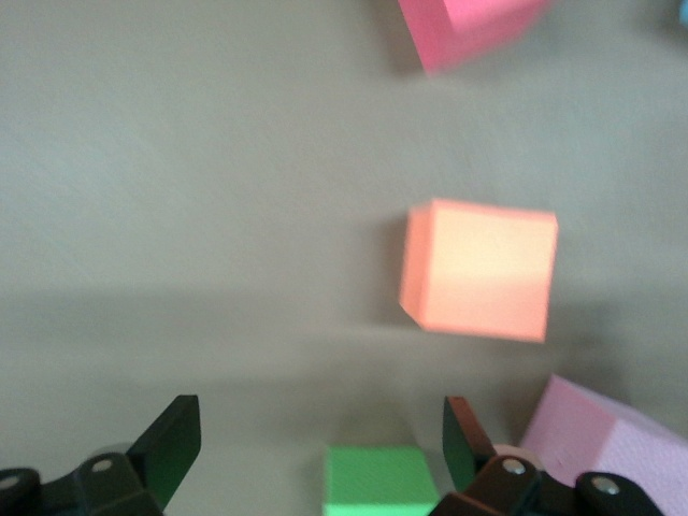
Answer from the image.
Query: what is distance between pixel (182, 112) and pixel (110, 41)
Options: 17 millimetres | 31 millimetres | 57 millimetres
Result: 57 millimetres
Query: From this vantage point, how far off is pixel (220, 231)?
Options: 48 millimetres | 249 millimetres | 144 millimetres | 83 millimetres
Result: 249 millimetres
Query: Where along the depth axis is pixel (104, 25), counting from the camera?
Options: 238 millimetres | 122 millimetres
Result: 238 millimetres
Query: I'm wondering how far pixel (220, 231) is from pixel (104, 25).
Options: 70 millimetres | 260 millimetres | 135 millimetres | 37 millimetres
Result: 135 millimetres
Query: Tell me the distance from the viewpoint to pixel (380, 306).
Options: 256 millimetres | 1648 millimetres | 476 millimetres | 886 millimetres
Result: 256 millimetres
